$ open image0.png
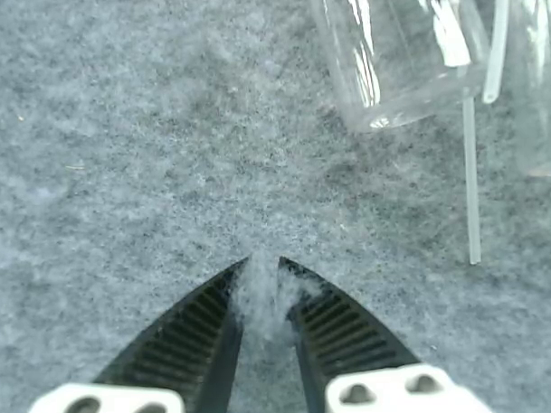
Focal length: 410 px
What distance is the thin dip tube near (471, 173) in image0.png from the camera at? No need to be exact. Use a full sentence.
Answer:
The camera is separated from the thin dip tube near (471, 173) in image0.png by 14 centimeters.
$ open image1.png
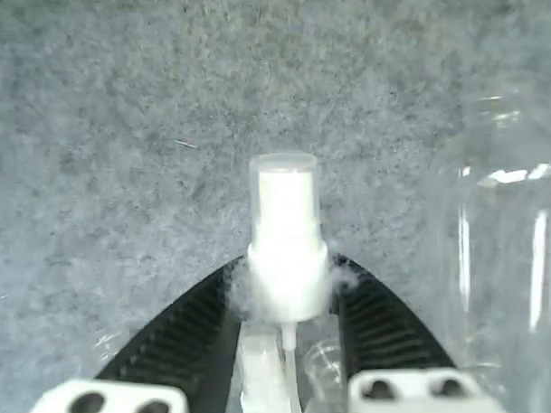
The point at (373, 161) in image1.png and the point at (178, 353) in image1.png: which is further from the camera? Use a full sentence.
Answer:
Of the pair the point at (373, 161) in image1.png and the point at (178, 353) in image1.png, the one farther out is the point at (373, 161) in image1.png.
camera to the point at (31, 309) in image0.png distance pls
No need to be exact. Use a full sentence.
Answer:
The distance between the lens and the point at (31, 309) in image0.png is 14 centimeters.
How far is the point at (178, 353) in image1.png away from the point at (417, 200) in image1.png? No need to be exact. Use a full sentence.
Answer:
The estimated distance from the point at (417, 200) in image1.png to the point at (178, 353) in image1.png is 10 centimeters.
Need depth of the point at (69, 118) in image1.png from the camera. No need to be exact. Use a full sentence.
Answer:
The camera's distance to the point at (69, 118) in image1.png comes out to 15 centimeters.
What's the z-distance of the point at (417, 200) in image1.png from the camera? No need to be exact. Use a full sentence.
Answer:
Along the camera's viewing axis, the point at (417, 200) in image1.png is 15 centimeters out.
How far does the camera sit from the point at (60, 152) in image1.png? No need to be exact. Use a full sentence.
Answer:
From the lens, the point at (60, 152) in image1.png is about 15 centimeters away.
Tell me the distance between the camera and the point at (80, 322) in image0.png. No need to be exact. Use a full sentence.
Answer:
The point at (80, 322) in image0.png is at a depth of 14 centimeters.
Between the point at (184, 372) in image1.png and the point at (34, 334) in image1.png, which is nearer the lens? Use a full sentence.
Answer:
Of the point at (34, 334) in image1.png and the point at (184, 372) in image1.png, the camera is closer to the point at (184, 372) in image1.png.
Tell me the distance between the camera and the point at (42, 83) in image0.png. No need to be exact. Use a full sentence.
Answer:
From where the picture was taken, the point at (42, 83) in image0.png is about 14 centimeters away.
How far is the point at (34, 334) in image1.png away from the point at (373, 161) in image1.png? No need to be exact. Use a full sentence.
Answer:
In the real scene, the point at (34, 334) in image1.png and the point at (373, 161) in image1.png are separated by 15 centimeters, point to point.
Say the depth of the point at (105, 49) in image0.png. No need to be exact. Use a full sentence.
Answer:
The distance from the camera to the point at (105, 49) in image0.png is 14 centimeters.
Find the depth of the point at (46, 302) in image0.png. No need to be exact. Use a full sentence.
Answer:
The estimated depth of the point at (46, 302) in image0.png from the camera is 14 centimeters.
